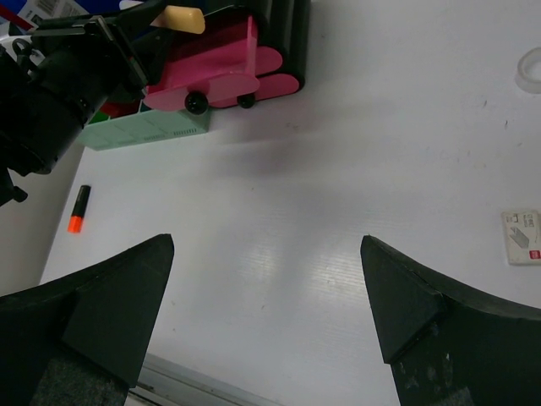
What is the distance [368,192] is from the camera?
43.6cm

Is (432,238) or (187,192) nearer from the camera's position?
(432,238)

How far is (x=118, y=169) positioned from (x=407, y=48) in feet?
1.930

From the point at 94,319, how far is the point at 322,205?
1.275 feet

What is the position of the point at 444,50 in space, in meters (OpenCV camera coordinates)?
(0.226, -0.204, 0.445)

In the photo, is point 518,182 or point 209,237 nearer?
point 518,182

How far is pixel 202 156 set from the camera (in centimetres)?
59.4

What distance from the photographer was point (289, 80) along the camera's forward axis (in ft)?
1.652

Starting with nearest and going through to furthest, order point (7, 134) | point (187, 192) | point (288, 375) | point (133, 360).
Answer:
point (133, 360) → point (7, 134) → point (288, 375) → point (187, 192)

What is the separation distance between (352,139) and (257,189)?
160mm

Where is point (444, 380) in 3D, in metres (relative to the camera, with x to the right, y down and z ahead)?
(0.038, 0.041, 0.075)

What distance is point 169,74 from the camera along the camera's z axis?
479 millimetres

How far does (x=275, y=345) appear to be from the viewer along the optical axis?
1.417 feet

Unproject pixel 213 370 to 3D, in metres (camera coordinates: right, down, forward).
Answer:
(-0.090, 0.238, 0.462)

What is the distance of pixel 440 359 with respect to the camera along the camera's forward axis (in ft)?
0.249

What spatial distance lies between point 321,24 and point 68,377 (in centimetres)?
60.4

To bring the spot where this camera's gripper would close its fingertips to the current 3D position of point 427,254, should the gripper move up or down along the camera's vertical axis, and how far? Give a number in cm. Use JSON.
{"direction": "down", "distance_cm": 4.3}

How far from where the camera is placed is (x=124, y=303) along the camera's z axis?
104 millimetres

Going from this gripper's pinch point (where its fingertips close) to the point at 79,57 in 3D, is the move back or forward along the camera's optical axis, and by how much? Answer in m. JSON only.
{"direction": "forward", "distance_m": 0.136}

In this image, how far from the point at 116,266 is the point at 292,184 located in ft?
1.307

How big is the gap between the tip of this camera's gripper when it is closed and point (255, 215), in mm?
357

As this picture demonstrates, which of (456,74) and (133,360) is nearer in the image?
(133,360)

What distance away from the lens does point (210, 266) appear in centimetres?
51.5

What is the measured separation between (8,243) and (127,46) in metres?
0.638

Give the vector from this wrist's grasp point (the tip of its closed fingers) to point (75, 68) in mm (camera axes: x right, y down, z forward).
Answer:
(-167, -132, 131)

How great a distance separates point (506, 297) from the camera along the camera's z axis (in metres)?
0.336

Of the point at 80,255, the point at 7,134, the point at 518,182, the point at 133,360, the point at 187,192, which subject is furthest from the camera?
the point at 80,255
